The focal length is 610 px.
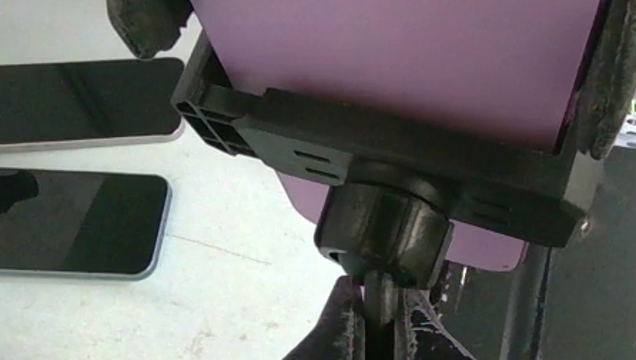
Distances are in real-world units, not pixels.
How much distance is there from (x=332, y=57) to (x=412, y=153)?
0.073 ft

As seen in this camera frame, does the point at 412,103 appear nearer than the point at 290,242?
Yes

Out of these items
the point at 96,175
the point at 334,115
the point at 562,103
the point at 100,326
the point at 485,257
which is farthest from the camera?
the point at 96,175

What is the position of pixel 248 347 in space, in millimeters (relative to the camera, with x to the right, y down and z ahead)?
(-39, 96, 355)

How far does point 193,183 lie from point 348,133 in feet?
1.024

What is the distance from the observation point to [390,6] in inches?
3.73

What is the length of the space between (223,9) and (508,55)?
50mm

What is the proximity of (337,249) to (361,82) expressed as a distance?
32 mm

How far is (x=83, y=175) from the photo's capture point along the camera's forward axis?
418 millimetres

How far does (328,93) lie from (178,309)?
11.06 inches

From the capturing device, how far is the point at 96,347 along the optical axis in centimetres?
36.3

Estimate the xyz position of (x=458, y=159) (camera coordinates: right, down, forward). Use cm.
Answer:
(2.6, -0.4, 11.0)

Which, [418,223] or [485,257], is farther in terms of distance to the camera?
[485,257]

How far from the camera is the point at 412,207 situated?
0.116 meters

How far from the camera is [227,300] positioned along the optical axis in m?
0.371

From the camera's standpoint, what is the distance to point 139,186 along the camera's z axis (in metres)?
0.412

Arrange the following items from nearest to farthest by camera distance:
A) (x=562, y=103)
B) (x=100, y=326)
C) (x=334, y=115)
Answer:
(x=562, y=103) → (x=334, y=115) → (x=100, y=326)

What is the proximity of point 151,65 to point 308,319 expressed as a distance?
22.5 cm

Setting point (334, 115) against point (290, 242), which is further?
point (290, 242)

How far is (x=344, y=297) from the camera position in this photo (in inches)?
4.85

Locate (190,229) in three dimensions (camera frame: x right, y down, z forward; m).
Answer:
(-0.079, 0.032, 0.399)

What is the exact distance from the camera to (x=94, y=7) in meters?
0.511

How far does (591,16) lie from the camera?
0.081 metres
